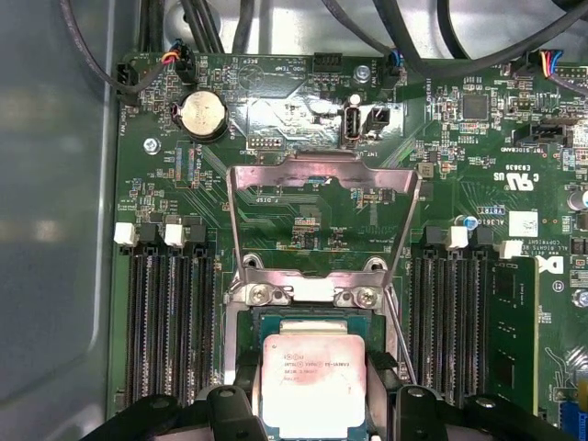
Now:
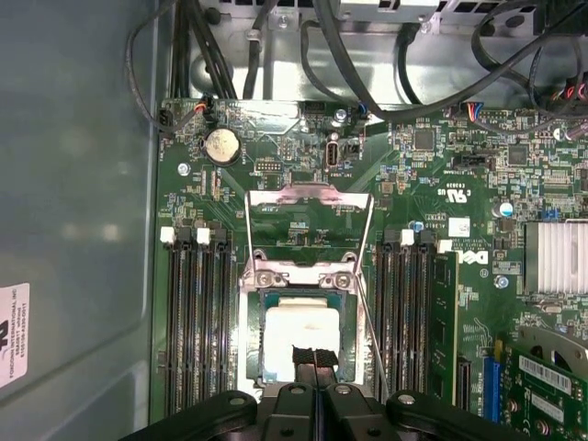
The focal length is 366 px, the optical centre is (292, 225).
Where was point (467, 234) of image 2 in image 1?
[534, 234]
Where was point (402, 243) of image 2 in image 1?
[451, 246]
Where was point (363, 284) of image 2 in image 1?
[395, 301]
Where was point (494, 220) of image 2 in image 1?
[572, 215]
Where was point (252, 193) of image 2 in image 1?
[239, 169]
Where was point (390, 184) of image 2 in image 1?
[429, 165]
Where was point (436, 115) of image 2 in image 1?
[491, 73]
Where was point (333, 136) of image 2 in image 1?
[354, 99]
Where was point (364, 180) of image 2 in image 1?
[394, 160]
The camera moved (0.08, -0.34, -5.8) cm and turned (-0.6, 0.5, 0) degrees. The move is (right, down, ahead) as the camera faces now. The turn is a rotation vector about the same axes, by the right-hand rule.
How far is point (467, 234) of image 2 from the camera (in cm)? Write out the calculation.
Match in image 1: (534, 234)
Lens distortion: small
Corrected for the turn = (534, 234) rotated by (0.6, -0.5, 0) degrees = (529, 230)
Parallax in x = 529 - 467 = 62 px
Pixels from centre = 529 - 292 = 237 px
Depth = (focal length * move right - pixels from centre * move ahead) / parallax = (366 * 0.08 - 237 * (-5.8)) / 62 = (29.28 - (-1374.6)) / 62 = 1403.88 / 62 = 22.6 cm
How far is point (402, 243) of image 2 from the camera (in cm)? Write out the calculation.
Match in image 1: (451, 246)
Lens distortion: small
Corrected for the turn = (451, 246) rotated by (0.6, -0.5, 0) degrees = (447, 242)
Parallax in x = 447 - 402 = 45 px
Pixels from centre = 447 - 292 = 155 px
Depth = (focal length * move right - pixels from centre * move ahead) / parallax = (366 * 0.08 - 155 * (-5.8)) / 45 = (29.28 - (-899)) / 45 = 928.28 / 45 = 20.6 cm
